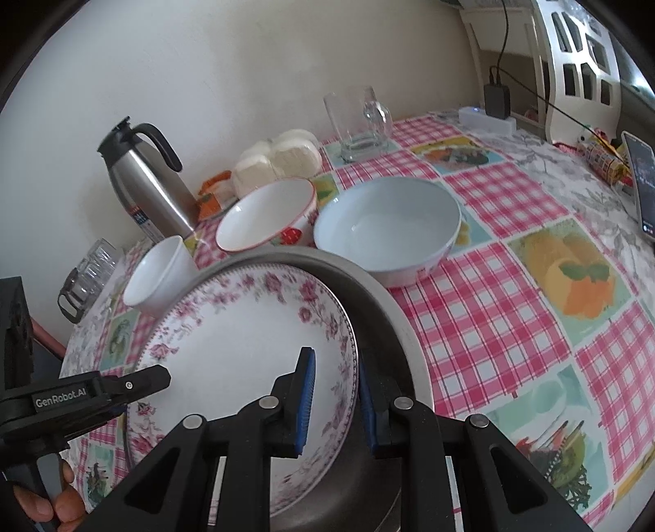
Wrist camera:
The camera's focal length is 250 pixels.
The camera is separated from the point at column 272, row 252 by 18.1 centimetres.
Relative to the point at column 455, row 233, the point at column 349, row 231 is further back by 6.8 centimetres.
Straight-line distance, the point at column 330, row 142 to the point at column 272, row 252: 39.9 centimetres.
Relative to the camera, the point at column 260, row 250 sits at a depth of 19.1 centimetres.
